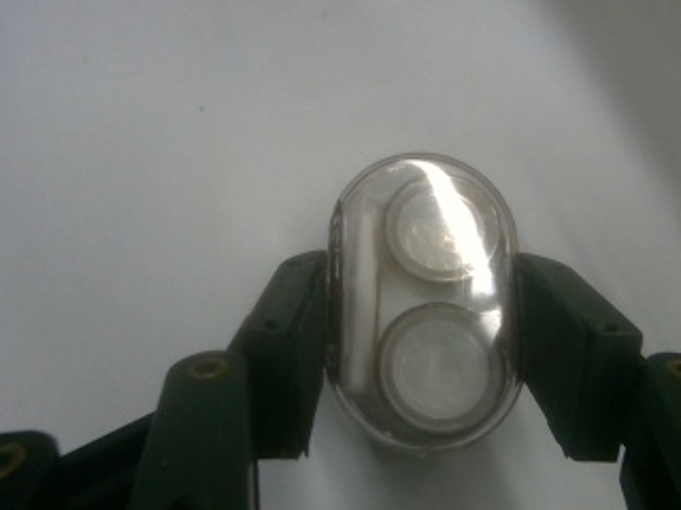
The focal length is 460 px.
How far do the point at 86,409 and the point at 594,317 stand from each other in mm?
111

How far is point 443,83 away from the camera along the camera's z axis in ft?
0.478

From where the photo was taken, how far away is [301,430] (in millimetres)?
71

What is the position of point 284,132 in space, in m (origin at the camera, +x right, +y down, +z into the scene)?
(-0.016, -0.036, 0.139)

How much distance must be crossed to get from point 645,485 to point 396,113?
11.4 centimetres

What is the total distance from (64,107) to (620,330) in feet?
0.512

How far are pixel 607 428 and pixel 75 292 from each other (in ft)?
0.402

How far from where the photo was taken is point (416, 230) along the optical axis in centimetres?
8.5

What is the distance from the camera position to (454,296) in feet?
0.263

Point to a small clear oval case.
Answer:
(422,304)

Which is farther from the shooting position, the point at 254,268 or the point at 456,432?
the point at 254,268

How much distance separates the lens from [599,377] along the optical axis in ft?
0.211

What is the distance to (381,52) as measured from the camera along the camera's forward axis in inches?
5.92

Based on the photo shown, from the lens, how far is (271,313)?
0.073 metres

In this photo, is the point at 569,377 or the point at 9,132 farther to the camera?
the point at 9,132

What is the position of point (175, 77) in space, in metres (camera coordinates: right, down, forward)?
(-0.051, -0.055, 0.147)

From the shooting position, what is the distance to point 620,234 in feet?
0.415

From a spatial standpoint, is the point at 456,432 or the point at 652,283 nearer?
the point at 456,432
